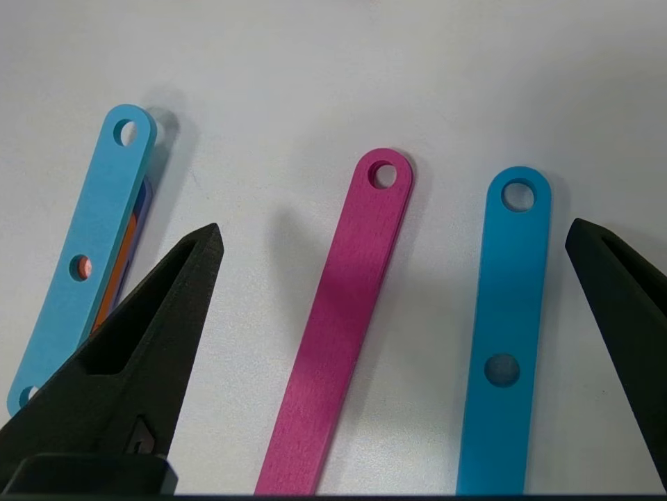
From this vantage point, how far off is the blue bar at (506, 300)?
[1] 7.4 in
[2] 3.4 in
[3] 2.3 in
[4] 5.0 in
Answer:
4
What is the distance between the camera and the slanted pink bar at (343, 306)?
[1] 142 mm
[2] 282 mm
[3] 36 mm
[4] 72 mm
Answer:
1
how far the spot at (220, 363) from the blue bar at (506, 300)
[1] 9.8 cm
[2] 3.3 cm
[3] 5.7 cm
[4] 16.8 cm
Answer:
1
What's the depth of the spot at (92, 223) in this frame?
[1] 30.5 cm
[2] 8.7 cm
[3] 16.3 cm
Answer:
3
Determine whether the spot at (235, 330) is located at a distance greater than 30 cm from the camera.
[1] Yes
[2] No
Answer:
2
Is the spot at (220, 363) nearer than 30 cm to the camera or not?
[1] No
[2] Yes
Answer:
2
